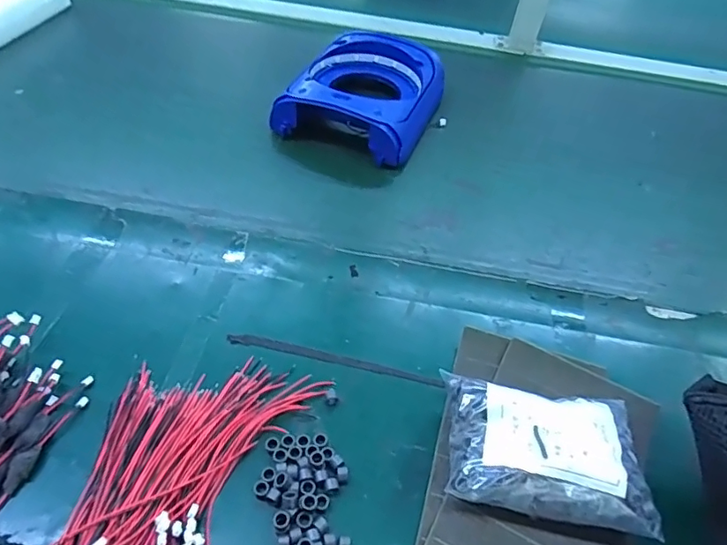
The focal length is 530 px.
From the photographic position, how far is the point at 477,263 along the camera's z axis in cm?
52.3

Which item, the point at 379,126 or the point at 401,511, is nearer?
the point at 401,511

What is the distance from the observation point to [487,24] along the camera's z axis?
1.245 m

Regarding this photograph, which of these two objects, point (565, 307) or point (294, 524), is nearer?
point (294, 524)

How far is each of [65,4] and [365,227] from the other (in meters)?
0.585

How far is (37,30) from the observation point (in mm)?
737

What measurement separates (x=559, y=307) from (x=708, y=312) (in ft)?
0.472

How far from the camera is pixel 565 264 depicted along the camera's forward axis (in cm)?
54.5

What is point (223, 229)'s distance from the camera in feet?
1.704

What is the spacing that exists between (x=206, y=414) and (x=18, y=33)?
2.124ft

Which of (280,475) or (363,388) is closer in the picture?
(280,475)

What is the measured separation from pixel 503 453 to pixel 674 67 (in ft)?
2.495

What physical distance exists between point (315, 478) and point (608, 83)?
740 millimetres

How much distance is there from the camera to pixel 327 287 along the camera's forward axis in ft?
1.589

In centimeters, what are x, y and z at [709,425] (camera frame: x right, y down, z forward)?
(22.4, 9.9, 34.4)

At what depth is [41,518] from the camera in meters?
0.333

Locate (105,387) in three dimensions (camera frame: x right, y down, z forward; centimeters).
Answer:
(-19.3, 8.6, 39.6)

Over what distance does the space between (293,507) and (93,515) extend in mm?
121

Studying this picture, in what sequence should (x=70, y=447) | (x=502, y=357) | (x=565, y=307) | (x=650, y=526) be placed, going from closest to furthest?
(x=650, y=526) → (x=70, y=447) → (x=502, y=357) → (x=565, y=307)

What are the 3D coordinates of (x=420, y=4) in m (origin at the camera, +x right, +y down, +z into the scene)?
(0.123, -0.578, 1.145)

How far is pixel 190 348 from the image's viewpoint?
429mm

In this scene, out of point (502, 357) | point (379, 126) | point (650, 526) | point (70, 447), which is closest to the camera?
point (650, 526)

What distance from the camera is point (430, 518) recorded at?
350mm
